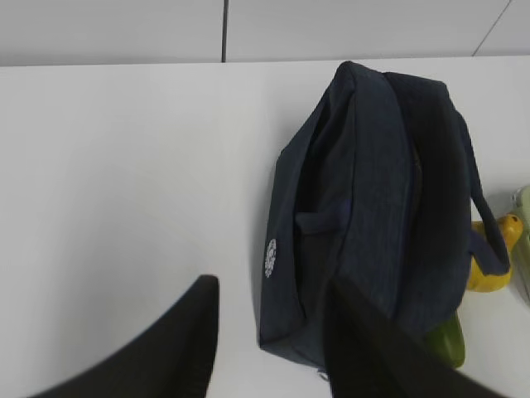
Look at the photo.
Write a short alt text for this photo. A gripper's dark fingers point toward a dark fabric item on a white surface, with yellow and green objects beside it.
aligned with the spot at (364, 207) within 30 millimeters? (Y/N) N
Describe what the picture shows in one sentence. A folded, dark navy or black fabric item with a small pale round mark lies on a white surface, with yellow and green objects partly visible at the right and blurry dark gripper fingers at the bottom.
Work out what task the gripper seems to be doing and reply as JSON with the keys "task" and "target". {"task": "reaching toward a dark fabric item on a white surface", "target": "dark fabric item"}
Given the gripper's current pointing direction, how far ahead of the fingertips is the spot at (364, 207) in mm? Leave out the unit. 127
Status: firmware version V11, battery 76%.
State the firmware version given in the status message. The firmware version is V11.
